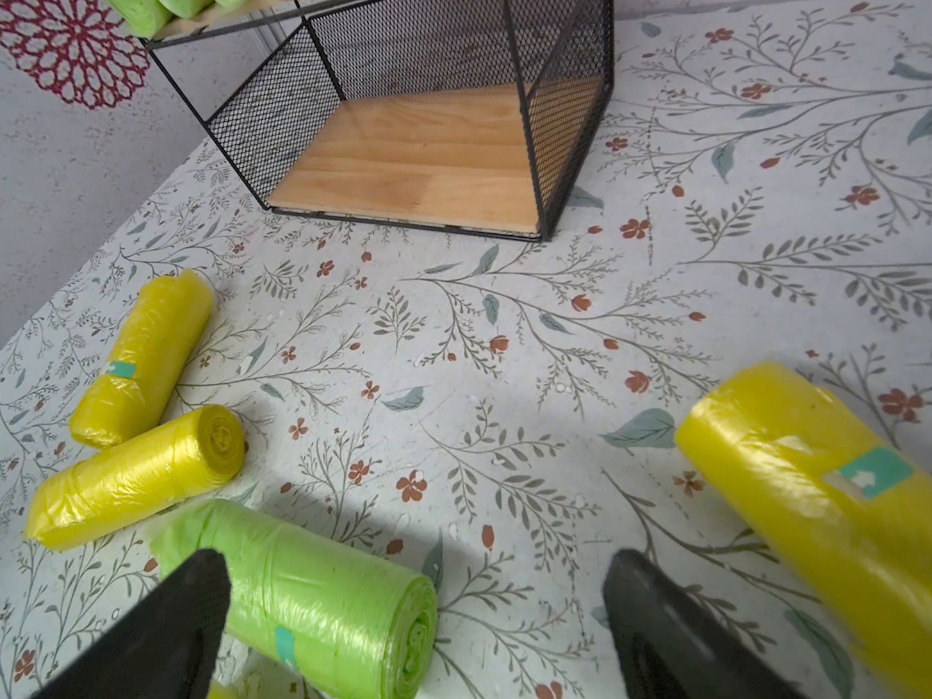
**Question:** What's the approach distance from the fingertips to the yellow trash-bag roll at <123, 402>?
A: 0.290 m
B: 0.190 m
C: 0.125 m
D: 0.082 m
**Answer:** B

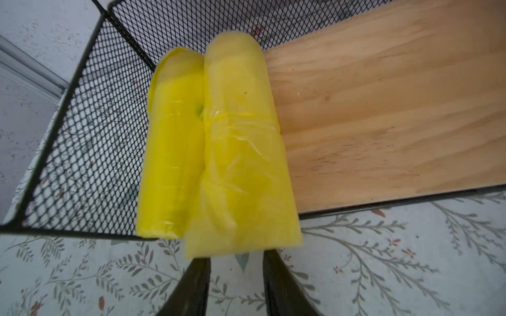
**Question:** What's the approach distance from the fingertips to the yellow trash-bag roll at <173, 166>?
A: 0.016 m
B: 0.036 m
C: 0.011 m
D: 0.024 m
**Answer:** B

